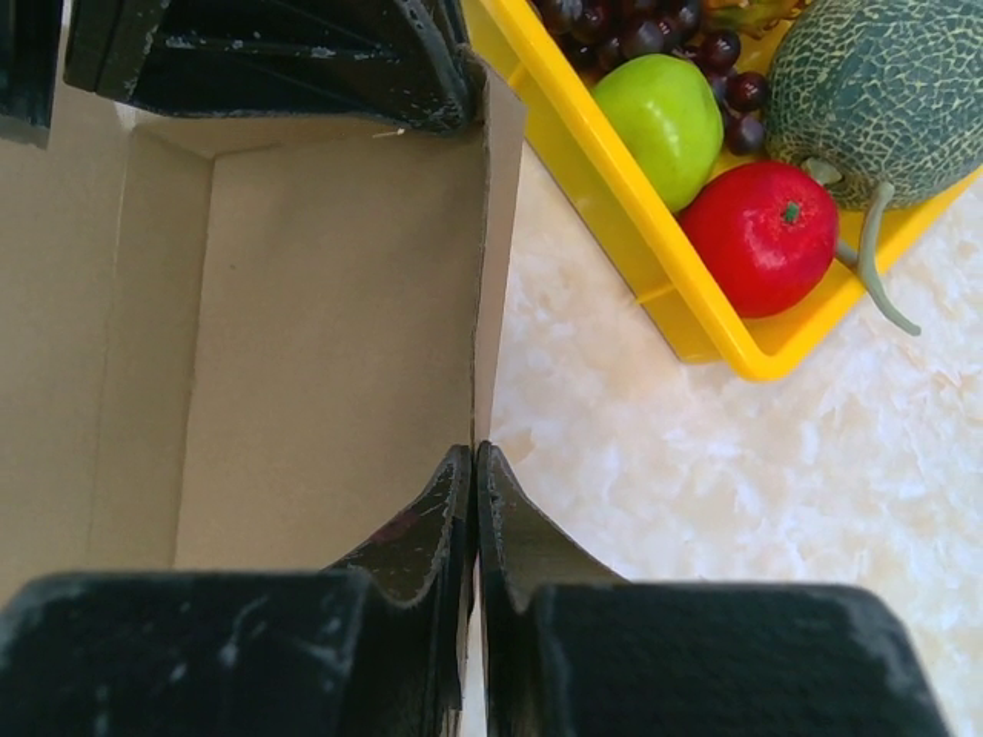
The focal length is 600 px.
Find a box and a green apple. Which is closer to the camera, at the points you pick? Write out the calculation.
Box: at (251, 307), depth ≈ 18.9 cm
Green apple: at (656, 100), depth ≈ 26.6 cm
Depths: 18.9 < 26.6
Closer to the camera: box
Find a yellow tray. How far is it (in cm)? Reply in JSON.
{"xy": [569, 129], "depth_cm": 27.7}
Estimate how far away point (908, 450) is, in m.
0.38
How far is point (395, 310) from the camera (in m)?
0.17
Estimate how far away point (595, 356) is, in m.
0.32
